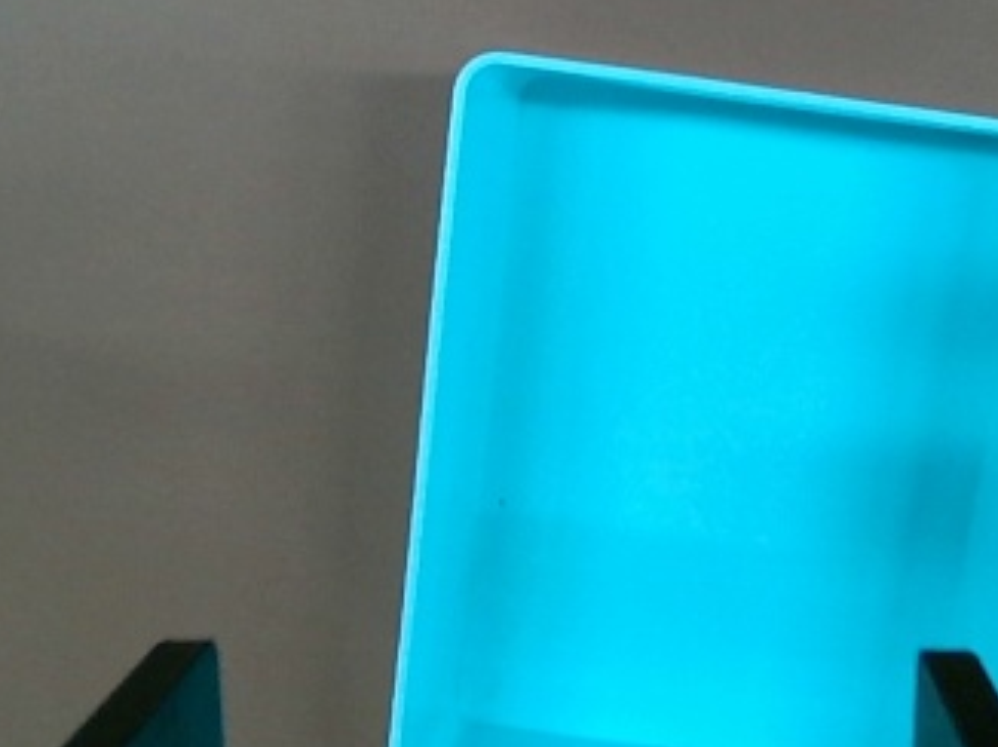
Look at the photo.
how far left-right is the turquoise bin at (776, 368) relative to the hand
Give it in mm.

Best guess: 64 millimeters right.

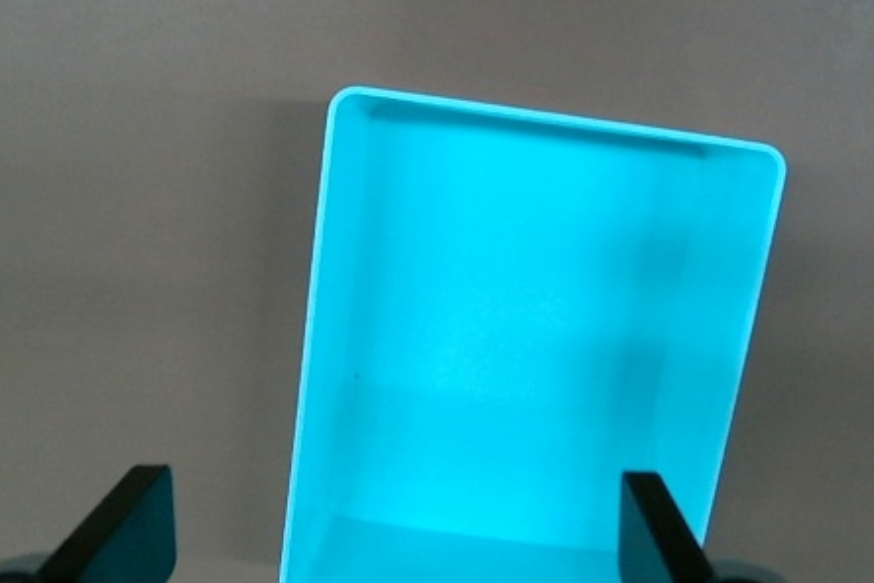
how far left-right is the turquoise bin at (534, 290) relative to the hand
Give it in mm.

Best guess: 66 millimeters right.

